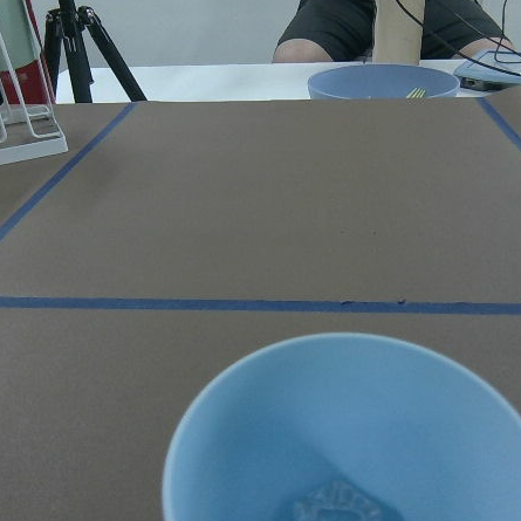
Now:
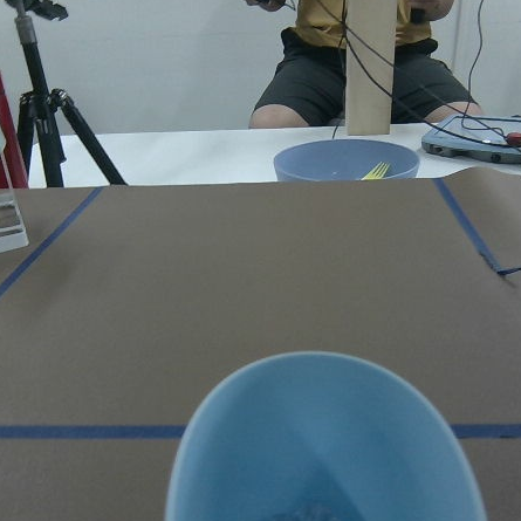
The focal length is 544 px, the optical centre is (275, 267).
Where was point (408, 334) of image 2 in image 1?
[464, 228]
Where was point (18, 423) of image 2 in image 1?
[81, 298]
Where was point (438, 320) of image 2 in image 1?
[494, 217]
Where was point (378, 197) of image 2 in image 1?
[421, 112]
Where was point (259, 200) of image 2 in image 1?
[298, 115]
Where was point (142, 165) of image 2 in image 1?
[167, 95]
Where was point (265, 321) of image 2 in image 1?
[317, 216]
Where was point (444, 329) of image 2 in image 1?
[501, 224]
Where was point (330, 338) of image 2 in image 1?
[386, 231]
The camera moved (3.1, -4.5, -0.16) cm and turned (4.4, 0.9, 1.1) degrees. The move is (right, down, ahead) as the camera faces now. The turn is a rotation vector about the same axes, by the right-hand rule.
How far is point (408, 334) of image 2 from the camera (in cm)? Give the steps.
Same point in image 1: (464, 228)
Lens distortion: small
With the camera's turn undone = (464, 228) rotated by (-4.4, -0.9, -1.1) degrees = (454, 266)
Parallax in y = 266 - 334 = -68 px
Pixels from centre = 266 - 267 = -1 px
Depth = (focal length × move down - pixels from centre × move ahead) / parallax = (544 × (-4.5) - (-1) × (-0.16)) / (-68) = (-2448 - 0.16) / (-68) = -2448.16 / (-68) = 36.0 cm
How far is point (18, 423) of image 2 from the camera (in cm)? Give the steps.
Same point in image 1: (81, 298)
Lens distortion: small
With the camera's turn undone = (81, 298) rotated by (-4.4, -0.9, -1.1) degrees = (71, 344)
Parallax in y = 344 - 423 = -79 px
Pixels from centre = 344 - 267 = 77 px
Depth = (focal length × move down - pixels from centre × move ahead) / parallax = (544 × (-4.5) - 77 × (-0.16)) / (-79) = (-2448 - (-12.32)) / (-79) = -2435.68 / (-79) = 30.8 cm
